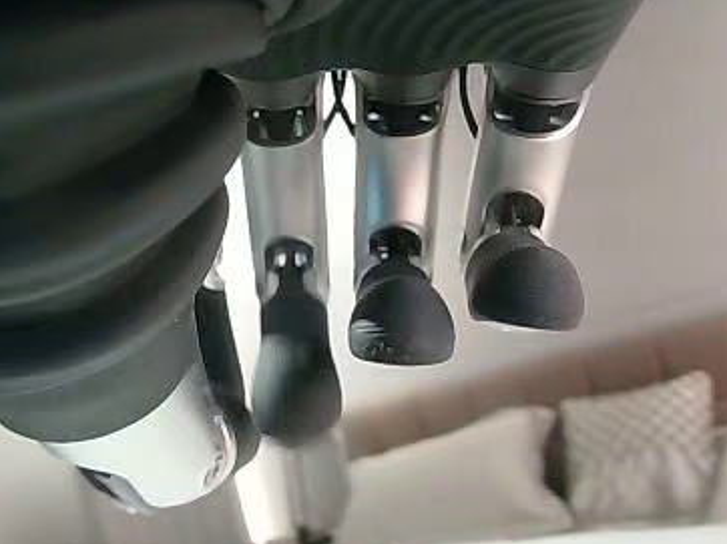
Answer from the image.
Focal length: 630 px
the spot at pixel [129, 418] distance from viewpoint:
0.103m
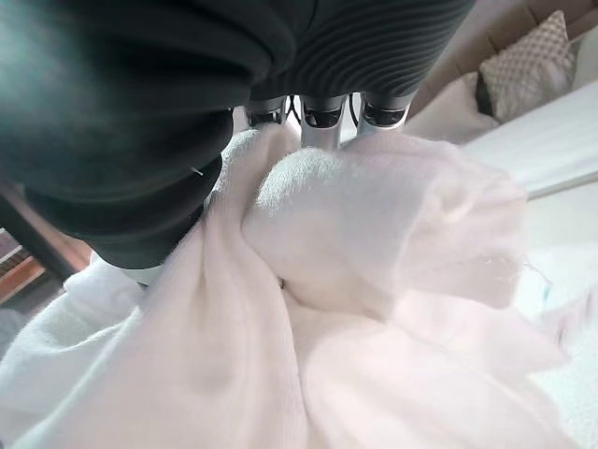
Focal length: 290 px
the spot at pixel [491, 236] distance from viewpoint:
0.101m
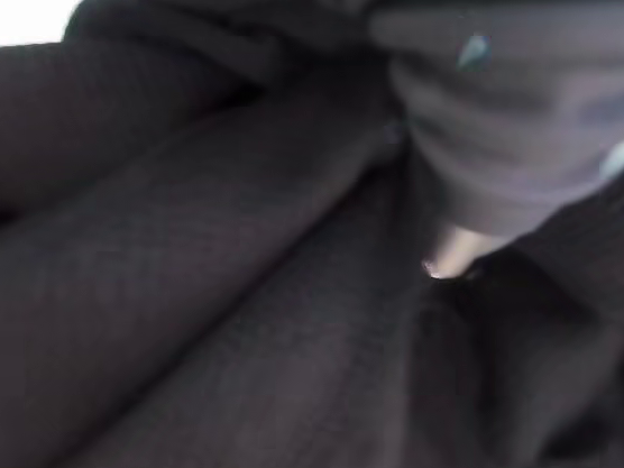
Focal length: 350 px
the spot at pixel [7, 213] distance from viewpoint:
0.068m
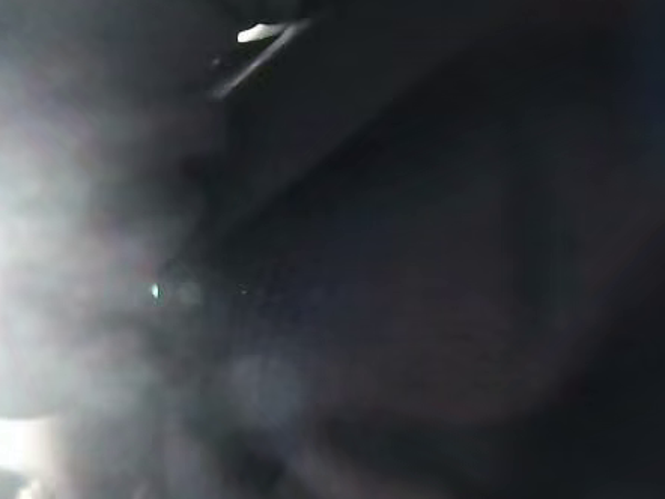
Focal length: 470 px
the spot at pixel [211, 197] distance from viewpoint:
0.082m
